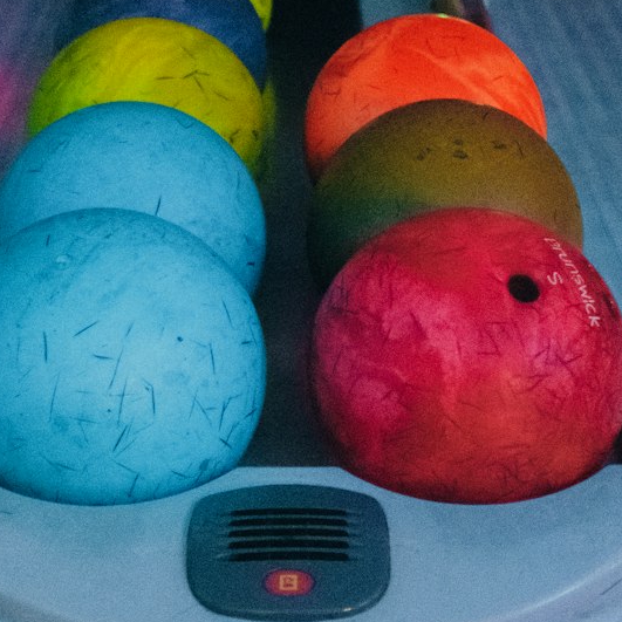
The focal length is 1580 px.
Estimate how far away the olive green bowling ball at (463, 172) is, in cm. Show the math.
Edges: (308, 222), (573, 184)
Real span ≈ 28.0 cm
Apparent span = √((573 - 308)² + (222 - 184)²) = 268 px
Distance = focal length × real span / apparent span = 1580 × 28.0 / 268 = 165.1 cm
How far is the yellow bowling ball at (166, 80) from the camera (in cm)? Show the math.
Edges: (38, 81), (264, 117)
Real span ≈ 27.1 cm
Apparent span = √((264 - 38)² + (117 - 81)²) = 229 px
Distance = focal length × real span / apparent span = 1580 × 27.1 / 229 = 187.0 cm
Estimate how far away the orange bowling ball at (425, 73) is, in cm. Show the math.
Edges: (304, 133), (539, 92)
Real span ≈ 29.2 cm
Apparent span = √((539 - 304)² + (133 - 92)²) = 239 px
Distance = focal length × real span / apparent span = 1580 × 29.2 / 239 = 193.0 cm
